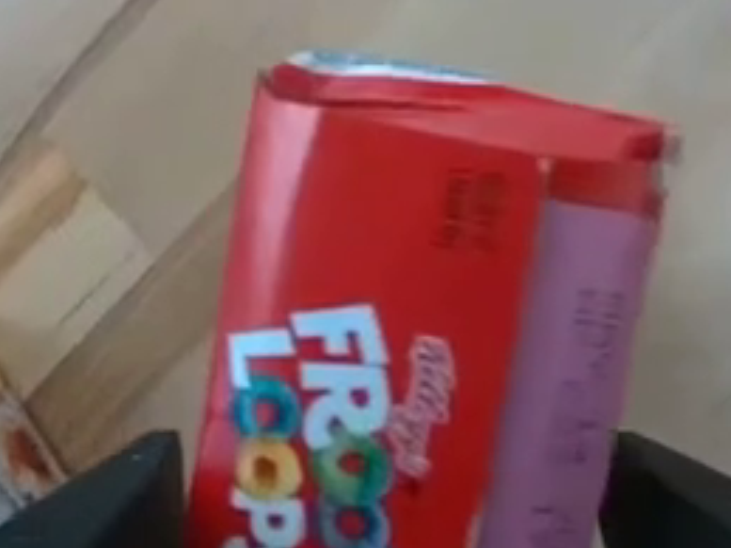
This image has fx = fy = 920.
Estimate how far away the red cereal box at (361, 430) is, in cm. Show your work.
Physical size ~ 3.7 cm
Edges: (209, 400), (605, 479)
Size in pixels = sqrt((605 - 209)**2 + (479 - 400)**2) = 404 px
Distance = focal length * physical size / size in pixels = 920 * 3.7 / 404 = 8.4 cm
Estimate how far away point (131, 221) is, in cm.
22.0
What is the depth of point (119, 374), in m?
0.223
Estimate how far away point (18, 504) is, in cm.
20.1
